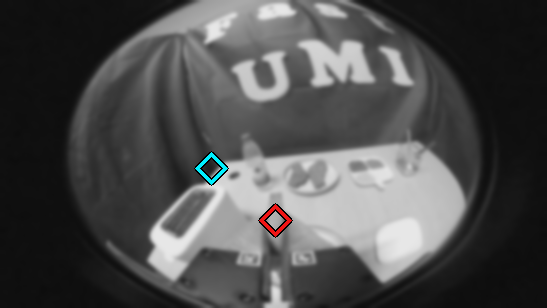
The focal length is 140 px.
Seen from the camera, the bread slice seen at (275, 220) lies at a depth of twelve centimetres.
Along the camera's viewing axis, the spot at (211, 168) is eighty-nine centimetres out.
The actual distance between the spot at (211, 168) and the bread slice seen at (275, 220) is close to ninety centimetres.
